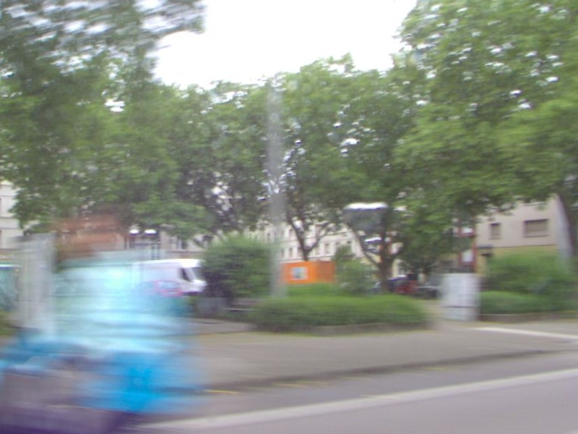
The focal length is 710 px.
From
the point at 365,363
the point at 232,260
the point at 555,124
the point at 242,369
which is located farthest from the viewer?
the point at 555,124

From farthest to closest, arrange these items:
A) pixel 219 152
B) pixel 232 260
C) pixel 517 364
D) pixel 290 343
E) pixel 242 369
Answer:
pixel 219 152 → pixel 232 260 → pixel 290 343 → pixel 517 364 → pixel 242 369

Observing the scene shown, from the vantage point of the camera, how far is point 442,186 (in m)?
53.4

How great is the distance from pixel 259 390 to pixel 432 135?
36590 millimetres

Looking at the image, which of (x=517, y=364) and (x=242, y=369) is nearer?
(x=242, y=369)

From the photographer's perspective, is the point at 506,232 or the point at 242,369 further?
the point at 506,232

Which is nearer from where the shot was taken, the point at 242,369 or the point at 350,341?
the point at 242,369

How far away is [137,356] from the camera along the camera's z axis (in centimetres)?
273

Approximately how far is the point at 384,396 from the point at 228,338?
848 centimetres

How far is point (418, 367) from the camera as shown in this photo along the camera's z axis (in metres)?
14.1

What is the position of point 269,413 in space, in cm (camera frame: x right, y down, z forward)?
(-25, 242, 908)

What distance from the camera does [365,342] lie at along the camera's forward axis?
17593 millimetres

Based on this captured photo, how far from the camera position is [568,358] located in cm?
1609

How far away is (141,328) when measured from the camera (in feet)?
8.98

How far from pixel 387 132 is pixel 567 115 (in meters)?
18.6

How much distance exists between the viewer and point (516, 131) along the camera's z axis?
39332 mm

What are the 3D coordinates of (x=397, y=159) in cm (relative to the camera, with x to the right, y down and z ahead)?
(695, -354, 4982)

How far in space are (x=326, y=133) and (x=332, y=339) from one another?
37.3 meters

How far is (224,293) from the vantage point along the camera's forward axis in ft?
91.3

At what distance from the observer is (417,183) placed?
5511 centimetres

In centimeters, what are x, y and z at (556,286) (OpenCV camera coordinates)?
(901, 239, 2654)

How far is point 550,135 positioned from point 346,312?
2262 cm

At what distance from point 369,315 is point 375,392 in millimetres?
9292
